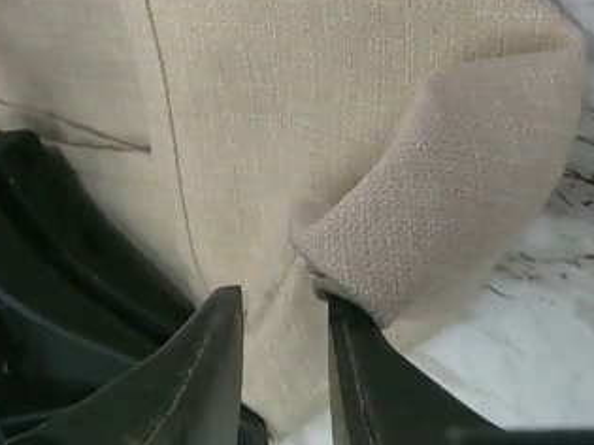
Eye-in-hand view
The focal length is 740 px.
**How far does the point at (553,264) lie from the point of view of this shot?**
6.8 inches

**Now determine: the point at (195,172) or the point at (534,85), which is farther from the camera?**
The point at (195,172)

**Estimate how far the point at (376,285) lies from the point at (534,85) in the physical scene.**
2.0 inches

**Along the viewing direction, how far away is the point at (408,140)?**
5.9 inches

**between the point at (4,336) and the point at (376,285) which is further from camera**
The point at (4,336)

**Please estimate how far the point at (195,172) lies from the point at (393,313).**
3.7 inches

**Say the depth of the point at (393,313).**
6.0 inches

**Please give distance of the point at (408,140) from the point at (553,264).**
2.0 inches

